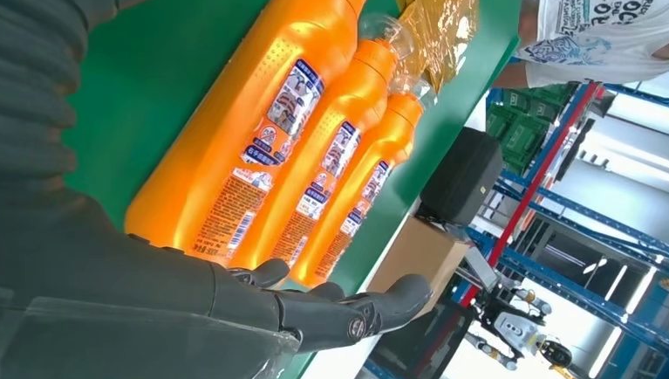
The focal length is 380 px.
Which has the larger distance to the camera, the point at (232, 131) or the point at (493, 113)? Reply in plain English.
The point at (493, 113) is further away.
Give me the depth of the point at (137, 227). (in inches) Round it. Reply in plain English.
It's 11in away.
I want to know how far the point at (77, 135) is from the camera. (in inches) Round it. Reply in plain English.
It's about 9in away.
